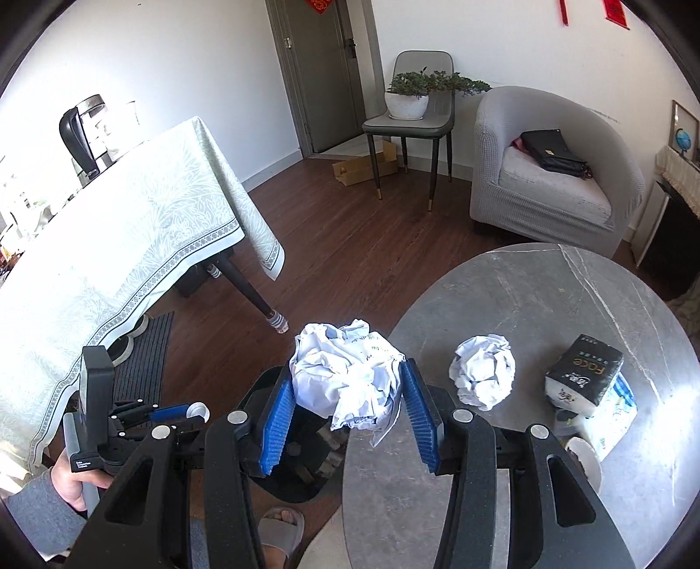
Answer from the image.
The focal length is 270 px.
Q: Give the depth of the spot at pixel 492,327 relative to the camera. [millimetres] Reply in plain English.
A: In this image, the depth of the spot at pixel 492,327 is roughly 221 millimeters.
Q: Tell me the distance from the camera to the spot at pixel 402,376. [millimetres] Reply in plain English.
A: The camera sees the spot at pixel 402,376 at a depth of 109 millimeters.
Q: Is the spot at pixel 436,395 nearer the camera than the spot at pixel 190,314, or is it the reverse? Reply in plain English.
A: For the spot at pixel 436,395 versus the spot at pixel 190,314, closer to the camera is the spot at pixel 436,395.
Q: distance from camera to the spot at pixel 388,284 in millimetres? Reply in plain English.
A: The camera sees the spot at pixel 388,284 at a depth of 982 millimeters.
